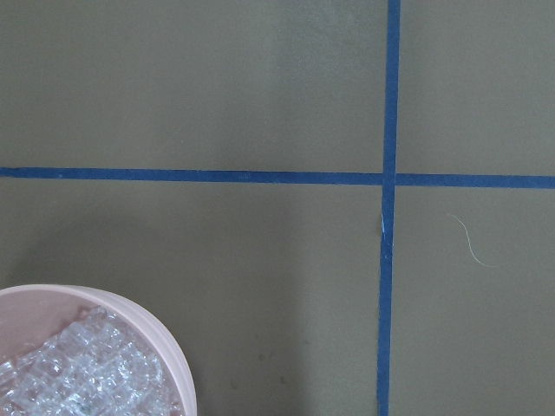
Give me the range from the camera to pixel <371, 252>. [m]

0.338 m

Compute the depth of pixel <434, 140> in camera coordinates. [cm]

33.4 cm

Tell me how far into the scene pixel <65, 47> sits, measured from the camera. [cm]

36.8 cm

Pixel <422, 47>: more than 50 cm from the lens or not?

Nope

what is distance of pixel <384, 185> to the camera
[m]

0.338 m

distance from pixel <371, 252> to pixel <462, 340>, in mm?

102 mm

